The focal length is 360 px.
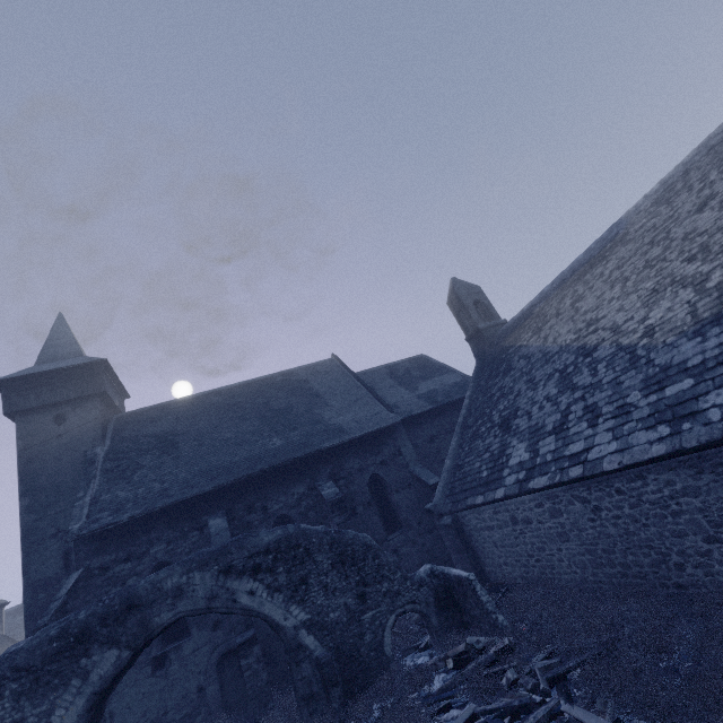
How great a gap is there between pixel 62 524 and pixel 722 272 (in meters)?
22.3

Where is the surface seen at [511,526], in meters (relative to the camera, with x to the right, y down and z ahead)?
(4.61, 5.09, 11.12)

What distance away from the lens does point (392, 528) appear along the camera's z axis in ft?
51.7

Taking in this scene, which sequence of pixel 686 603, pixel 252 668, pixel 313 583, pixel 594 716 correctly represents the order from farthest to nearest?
1. pixel 252 668
2. pixel 313 583
3. pixel 686 603
4. pixel 594 716

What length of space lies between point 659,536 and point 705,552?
72 cm

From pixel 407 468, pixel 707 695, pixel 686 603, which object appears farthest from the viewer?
pixel 407 468

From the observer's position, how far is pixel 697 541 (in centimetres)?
666

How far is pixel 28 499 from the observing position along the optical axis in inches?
577

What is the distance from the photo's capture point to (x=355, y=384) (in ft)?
67.8

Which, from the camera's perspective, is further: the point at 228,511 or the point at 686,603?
the point at 228,511

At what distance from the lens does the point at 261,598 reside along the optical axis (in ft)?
31.0

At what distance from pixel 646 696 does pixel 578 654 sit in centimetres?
206

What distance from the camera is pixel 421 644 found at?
34.5 ft

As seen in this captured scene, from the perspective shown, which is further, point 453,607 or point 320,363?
point 320,363

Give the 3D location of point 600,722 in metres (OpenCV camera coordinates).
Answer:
(3.42, 5.17, 5.18)

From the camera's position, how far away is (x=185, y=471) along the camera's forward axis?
14969mm

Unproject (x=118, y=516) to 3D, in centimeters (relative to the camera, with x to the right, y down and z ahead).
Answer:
(-860, 549, 1277)

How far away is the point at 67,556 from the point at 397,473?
13.6m

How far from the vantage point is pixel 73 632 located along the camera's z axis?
845 cm

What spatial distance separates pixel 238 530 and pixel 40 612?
7478 mm

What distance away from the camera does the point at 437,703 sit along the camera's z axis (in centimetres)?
760

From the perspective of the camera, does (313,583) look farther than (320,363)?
No

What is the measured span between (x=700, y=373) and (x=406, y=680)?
931cm
